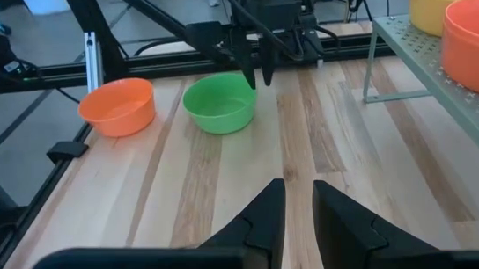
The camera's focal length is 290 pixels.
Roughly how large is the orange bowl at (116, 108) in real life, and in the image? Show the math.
Actual span ≈ 11.0 cm
Opposite edges: (79, 113), (153, 103)
Span in the image = √((153 − 79)² + (113 − 103)²) = 75 px
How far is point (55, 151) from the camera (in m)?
0.433
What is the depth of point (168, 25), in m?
0.521
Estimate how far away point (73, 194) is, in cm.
38.4
